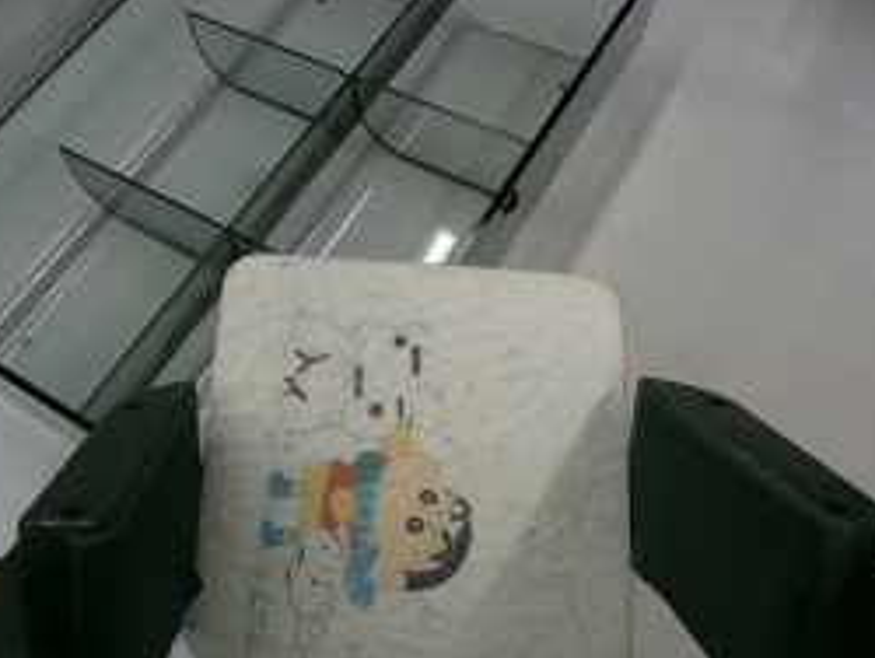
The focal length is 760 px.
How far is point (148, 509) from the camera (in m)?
0.073
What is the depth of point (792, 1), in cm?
24.6
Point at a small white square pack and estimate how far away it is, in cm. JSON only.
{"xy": [418, 554], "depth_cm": 8.9}
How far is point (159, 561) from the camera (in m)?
0.076
